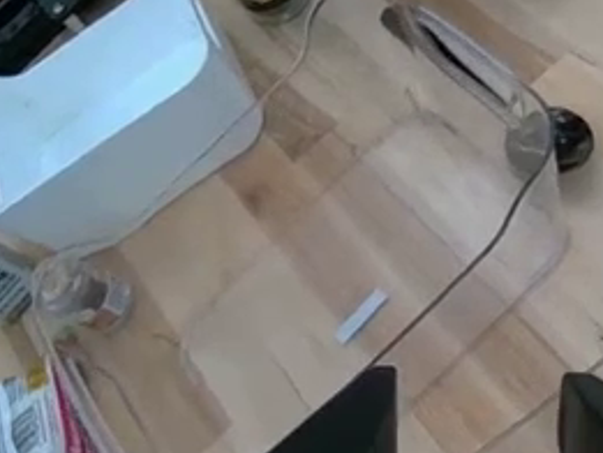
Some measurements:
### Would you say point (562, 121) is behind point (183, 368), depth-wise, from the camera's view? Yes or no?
No

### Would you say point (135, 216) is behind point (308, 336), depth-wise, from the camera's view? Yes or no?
Yes

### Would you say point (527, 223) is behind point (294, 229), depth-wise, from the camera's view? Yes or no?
No

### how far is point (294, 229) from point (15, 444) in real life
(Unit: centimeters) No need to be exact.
21 cm

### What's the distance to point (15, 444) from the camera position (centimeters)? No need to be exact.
46 cm

